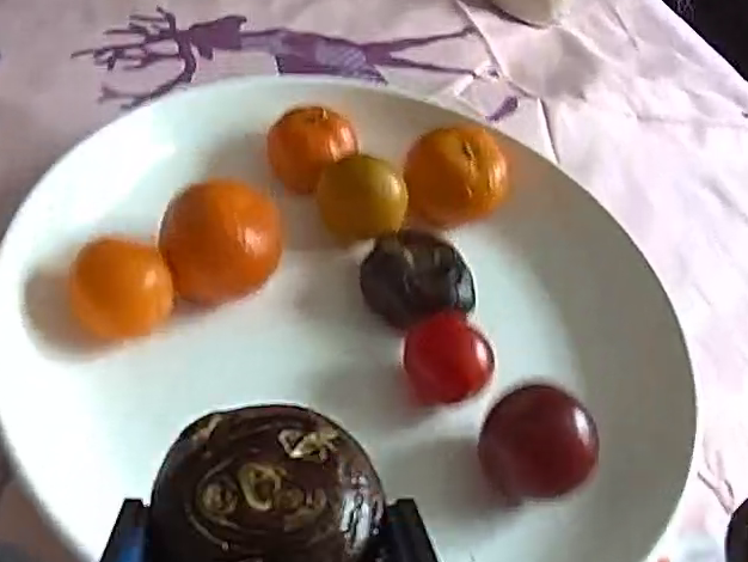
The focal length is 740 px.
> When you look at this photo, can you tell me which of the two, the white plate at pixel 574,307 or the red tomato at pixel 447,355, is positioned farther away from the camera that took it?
white plate
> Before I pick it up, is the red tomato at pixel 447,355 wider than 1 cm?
yes
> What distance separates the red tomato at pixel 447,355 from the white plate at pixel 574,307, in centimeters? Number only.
8.4
